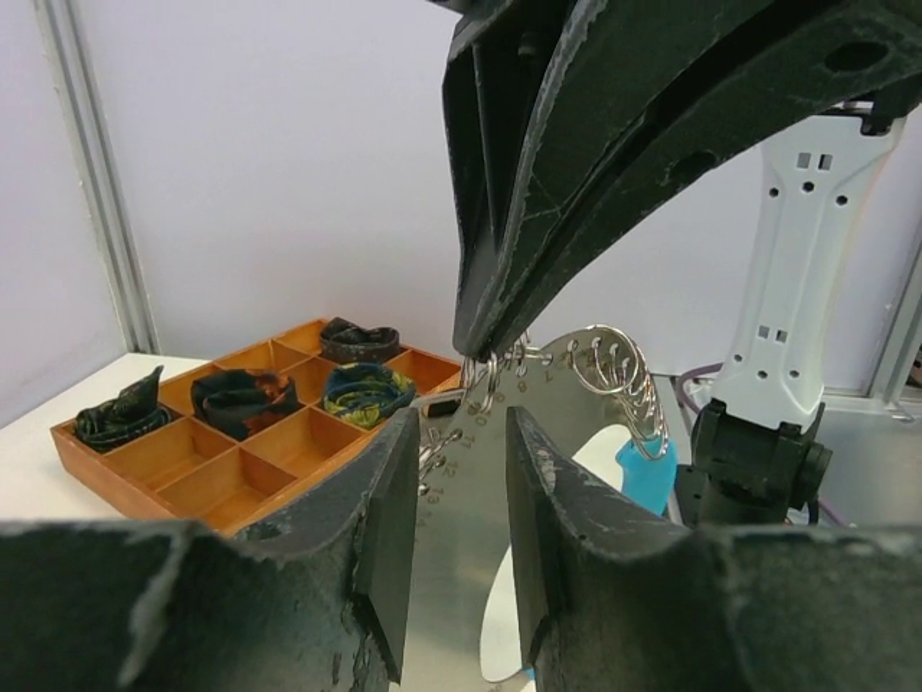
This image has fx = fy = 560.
Prompt: If the gripper must avoid moving toward the light blue grip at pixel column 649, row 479, should it shift right or left in the camera image?
Response: left

Prompt: Which gripper side, right or left, should face away from the light blue grip for a sideways push, as the camera sees it?
Response: left

